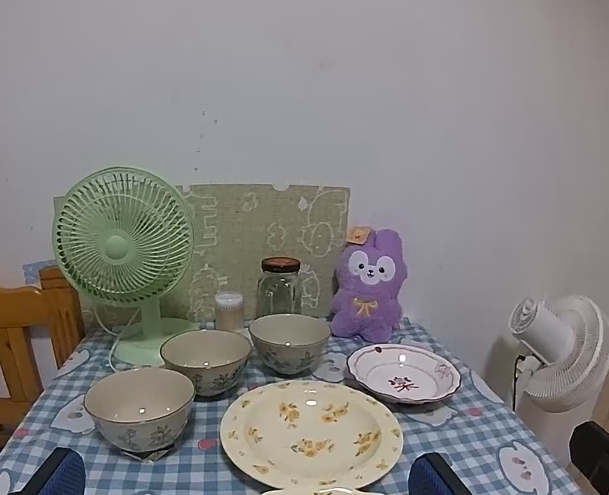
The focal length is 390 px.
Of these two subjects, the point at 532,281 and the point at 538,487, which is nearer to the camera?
the point at 538,487

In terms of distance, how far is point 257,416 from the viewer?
428 millimetres

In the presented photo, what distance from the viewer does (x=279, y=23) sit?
700 millimetres

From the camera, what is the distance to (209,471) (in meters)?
0.352

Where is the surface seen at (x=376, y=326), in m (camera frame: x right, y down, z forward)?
(0.138, 0.144, 0.713)

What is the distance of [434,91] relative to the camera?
788 mm

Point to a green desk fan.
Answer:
(125, 251)

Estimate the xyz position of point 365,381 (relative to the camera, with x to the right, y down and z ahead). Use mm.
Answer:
(96, 197, 553)

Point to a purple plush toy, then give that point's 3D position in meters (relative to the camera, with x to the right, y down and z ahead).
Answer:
(367, 283), at (0.119, 0.064, 0.721)

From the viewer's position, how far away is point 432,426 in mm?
454

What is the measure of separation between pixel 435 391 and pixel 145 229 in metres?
0.486

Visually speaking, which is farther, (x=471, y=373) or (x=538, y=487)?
(x=471, y=373)

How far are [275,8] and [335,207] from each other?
0.442 metres

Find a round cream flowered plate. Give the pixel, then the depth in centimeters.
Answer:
(311, 434), 42.4 centimeters

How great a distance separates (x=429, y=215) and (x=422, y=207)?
0.025 meters

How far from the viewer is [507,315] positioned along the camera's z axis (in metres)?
0.936

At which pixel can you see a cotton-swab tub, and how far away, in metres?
[229,309], 0.703 metres

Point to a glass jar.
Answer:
(278, 287)

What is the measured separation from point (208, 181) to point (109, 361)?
382mm

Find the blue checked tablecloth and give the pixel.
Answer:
(140, 492)

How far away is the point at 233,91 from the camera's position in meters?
0.709

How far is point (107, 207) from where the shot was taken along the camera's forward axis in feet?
1.599

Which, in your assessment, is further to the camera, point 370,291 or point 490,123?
point 490,123
